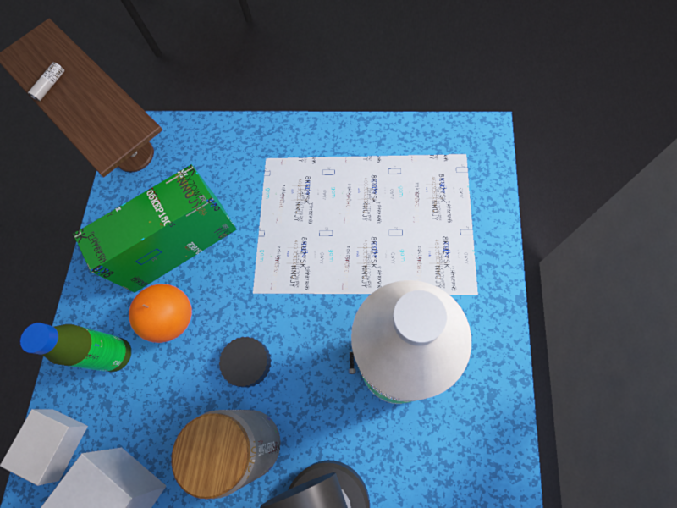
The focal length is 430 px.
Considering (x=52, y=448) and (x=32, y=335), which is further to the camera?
(x=52, y=448)

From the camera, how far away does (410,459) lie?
50.3 centimetres

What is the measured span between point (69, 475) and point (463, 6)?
184.3cm

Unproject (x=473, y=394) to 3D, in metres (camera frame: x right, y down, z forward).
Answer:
(0.162, 0.169, 0.521)

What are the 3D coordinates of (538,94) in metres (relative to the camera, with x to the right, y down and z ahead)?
(0.689, -0.549, 1.492)

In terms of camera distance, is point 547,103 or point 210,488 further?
point 547,103

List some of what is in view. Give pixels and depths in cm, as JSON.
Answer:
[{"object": "box", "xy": [44, 446], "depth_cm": 50.6}, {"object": "bottle", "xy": [408, 344], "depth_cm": 25.9}, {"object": "battery", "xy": [46, 81], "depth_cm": 53.0}]

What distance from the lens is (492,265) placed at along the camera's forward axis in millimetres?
573

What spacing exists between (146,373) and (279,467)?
0.689 ft

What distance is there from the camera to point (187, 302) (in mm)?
550

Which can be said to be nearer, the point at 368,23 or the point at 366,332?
the point at 366,332

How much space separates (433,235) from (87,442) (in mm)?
516

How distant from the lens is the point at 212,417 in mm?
404

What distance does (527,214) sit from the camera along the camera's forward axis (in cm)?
134.8

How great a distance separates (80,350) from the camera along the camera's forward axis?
47.6 cm

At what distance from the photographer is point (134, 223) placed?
0.523m

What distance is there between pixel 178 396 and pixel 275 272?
200 millimetres

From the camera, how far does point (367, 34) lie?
64.79 inches
